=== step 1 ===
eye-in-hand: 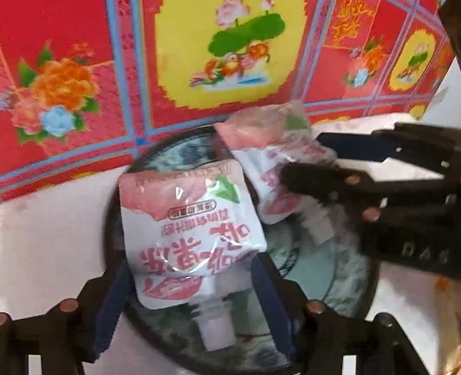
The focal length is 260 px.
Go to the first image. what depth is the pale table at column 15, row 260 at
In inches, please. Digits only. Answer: 4.6
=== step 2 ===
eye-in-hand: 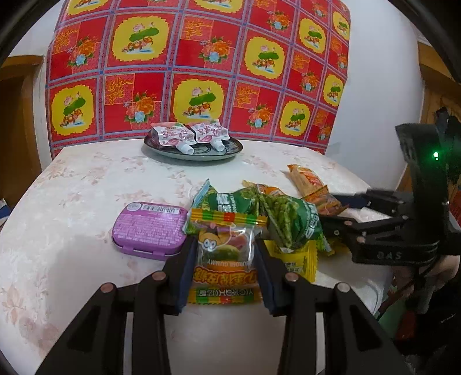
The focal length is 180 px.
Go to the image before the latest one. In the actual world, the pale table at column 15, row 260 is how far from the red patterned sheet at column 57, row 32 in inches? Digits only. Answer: 5.7
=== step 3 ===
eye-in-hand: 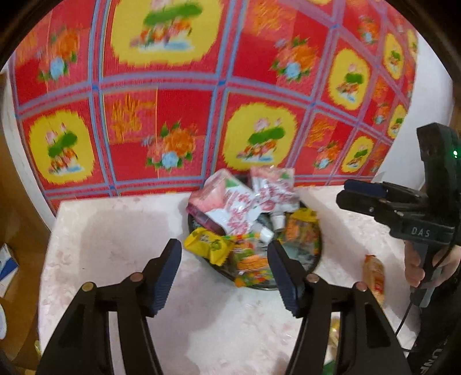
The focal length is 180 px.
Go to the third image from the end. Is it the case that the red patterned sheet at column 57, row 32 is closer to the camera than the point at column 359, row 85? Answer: Yes
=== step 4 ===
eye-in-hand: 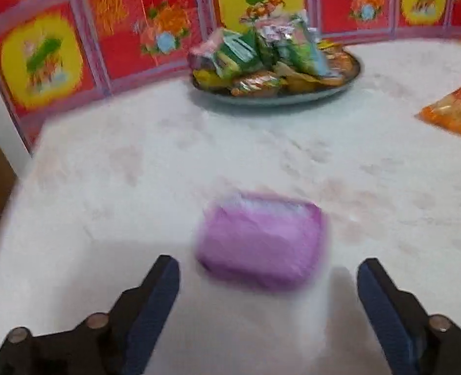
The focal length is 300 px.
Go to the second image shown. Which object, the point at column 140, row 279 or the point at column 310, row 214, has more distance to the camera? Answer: point at column 310, row 214
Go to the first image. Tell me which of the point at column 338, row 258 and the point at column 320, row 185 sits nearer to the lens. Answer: point at column 320, row 185
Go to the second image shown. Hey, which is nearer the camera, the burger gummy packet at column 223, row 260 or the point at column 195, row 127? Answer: burger gummy packet at column 223, row 260
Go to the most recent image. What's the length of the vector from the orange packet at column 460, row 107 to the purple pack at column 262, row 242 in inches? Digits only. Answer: 8.0
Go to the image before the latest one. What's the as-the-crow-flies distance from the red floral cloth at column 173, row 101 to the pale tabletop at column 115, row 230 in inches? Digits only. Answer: 6.5
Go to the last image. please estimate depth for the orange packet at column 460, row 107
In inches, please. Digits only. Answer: 7.3
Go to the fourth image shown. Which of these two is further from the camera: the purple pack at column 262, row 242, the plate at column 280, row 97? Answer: plate
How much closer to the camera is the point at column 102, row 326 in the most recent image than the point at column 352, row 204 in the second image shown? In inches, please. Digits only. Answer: 4.1
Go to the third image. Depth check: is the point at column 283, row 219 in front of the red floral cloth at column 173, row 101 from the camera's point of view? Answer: No
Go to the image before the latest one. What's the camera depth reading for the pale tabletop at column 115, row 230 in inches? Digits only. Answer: 7.1
